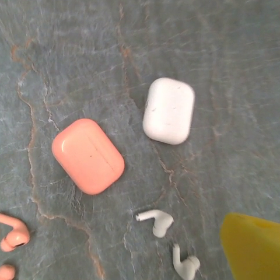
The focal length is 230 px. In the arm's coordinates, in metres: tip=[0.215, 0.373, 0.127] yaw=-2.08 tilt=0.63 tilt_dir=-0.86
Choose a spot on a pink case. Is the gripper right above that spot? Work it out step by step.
Pink case: at (88, 156)
Where the gripper would land: (78, 194)
Error right in the image ≈ 0.005 m
Error up in the image ≈ 0.032 m
Image right, in the arm's axes = (cos(yaw), sin(yaw)) = (cos(-2.08), sin(-2.08)) = (-0.487, -0.873)
Image up, in the arm's axes = (-sin(yaw), cos(yaw)) = (0.873, -0.487)
Move = error right * image right + error up * image up = 0.005 * (-0.487, -0.873) + 0.032 * (0.873, -0.487) = (0.026, -0.020) m
Target = tip + move = (0.215, 0.373) + (0.026, -0.020) = (0.241, 0.353) m
Length of the move = sqrt(0.026^2 + (-0.020)^2) = 0.033 m
Lined up (within 0.02 m)? 0.033 >= 0.02, so no
